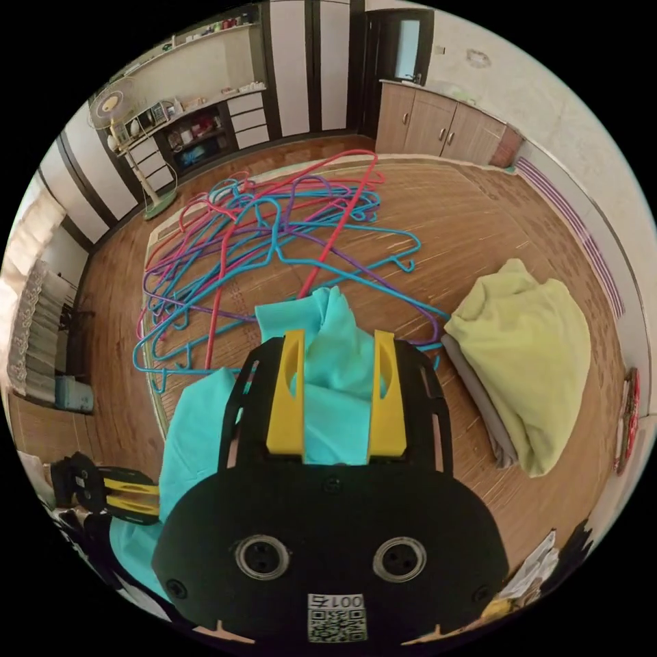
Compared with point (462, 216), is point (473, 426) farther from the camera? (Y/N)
N
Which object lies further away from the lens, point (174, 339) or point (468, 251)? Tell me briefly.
Point (468, 251).
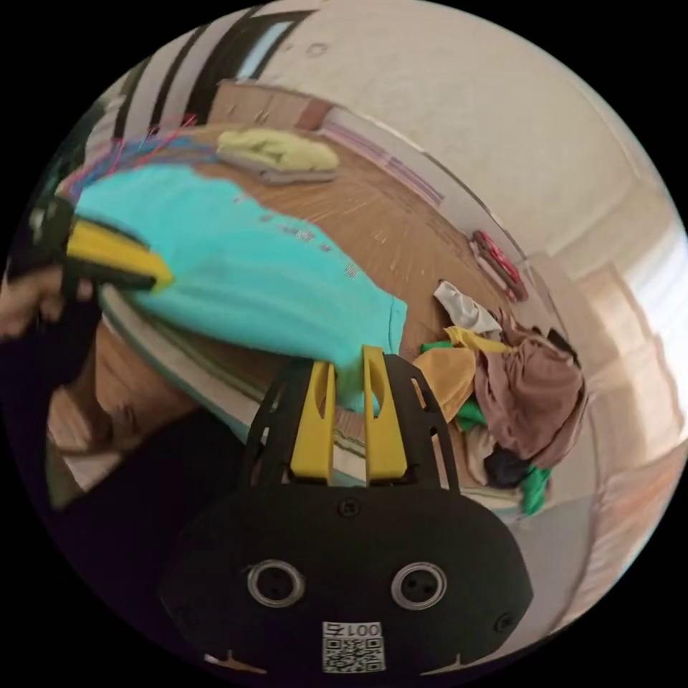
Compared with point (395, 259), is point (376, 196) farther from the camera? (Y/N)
Y
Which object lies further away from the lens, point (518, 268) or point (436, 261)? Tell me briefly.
Point (518, 268).
